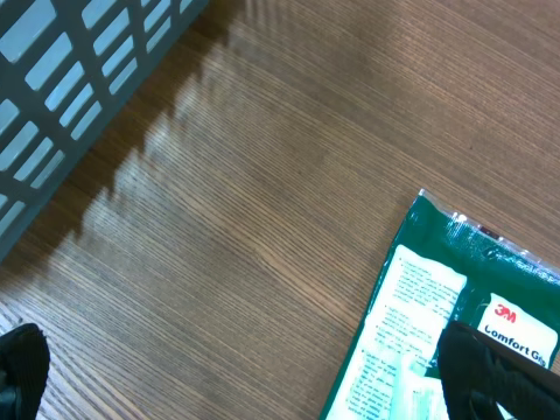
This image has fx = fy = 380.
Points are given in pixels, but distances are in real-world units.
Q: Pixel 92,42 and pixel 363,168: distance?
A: ~0.202 metres
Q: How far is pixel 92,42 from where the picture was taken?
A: ~0.178 metres
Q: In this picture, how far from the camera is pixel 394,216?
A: ~0.293 metres
